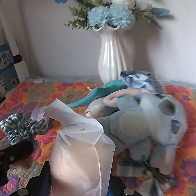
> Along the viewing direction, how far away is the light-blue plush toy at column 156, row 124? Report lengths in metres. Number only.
0.154
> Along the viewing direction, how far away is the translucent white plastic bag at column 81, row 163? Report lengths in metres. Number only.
0.086
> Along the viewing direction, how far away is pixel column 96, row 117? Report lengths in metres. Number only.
0.237
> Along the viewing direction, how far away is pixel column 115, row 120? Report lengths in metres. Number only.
0.174
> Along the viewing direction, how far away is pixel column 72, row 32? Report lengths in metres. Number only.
0.452
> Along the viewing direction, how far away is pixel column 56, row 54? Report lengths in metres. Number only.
0.505
